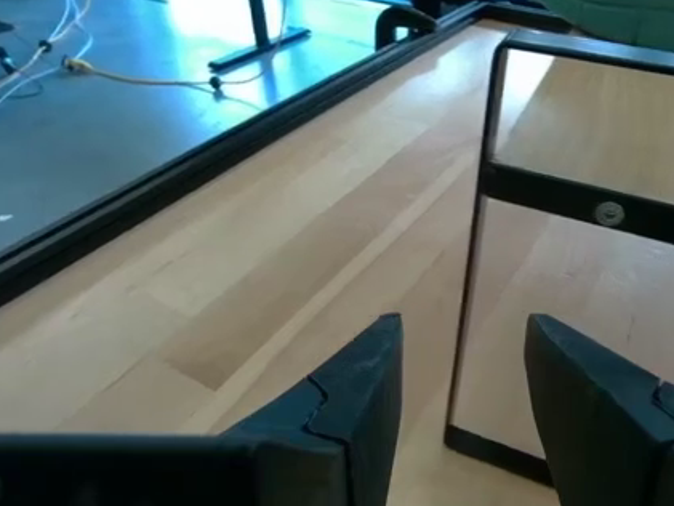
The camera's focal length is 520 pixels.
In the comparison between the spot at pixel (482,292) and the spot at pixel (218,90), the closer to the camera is the spot at pixel (482,292).
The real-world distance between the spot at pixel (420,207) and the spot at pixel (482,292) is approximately 9.6 cm.
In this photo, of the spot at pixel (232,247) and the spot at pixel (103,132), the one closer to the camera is the spot at pixel (232,247).
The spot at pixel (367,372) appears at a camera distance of 7.8 cm.
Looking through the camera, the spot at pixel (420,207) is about 38.2 cm away.
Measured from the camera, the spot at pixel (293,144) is 46.3 cm away.
